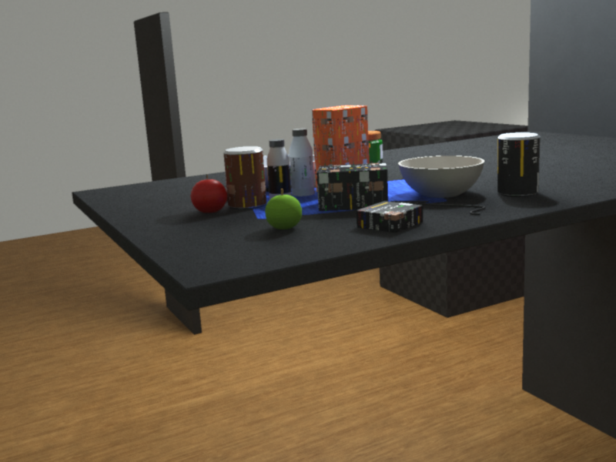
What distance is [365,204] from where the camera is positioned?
1197 mm

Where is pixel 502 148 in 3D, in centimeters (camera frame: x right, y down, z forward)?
(35.5, -15.0, 122.2)

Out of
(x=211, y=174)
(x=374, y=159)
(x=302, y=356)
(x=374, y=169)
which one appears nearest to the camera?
(x=374, y=169)

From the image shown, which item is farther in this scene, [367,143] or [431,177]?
[367,143]

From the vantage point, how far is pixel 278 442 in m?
2.20

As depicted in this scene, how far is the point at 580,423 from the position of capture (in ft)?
7.22

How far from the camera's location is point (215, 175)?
5.486ft

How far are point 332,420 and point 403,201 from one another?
129.3cm

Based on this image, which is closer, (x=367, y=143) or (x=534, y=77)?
(x=367, y=143)

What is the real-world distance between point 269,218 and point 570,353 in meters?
1.53

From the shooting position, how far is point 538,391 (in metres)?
2.37

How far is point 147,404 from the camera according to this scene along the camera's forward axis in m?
2.50

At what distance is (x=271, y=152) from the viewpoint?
1.30 metres

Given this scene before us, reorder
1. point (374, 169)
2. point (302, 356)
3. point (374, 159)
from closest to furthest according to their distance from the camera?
point (374, 169)
point (374, 159)
point (302, 356)

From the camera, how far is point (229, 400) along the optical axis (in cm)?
249.0

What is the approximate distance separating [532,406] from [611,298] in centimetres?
52.0

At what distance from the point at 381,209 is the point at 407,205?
47 mm

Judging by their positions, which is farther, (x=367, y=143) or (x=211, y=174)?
(x=211, y=174)

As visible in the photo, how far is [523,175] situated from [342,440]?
1284 millimetres

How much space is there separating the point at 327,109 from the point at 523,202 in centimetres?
41.3

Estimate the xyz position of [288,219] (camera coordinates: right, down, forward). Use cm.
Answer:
(-3.1, -1.9, 106.4)

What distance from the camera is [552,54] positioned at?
207.6 centimetres

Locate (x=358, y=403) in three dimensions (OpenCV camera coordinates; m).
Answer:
(0.182, 0.623, 2.413)
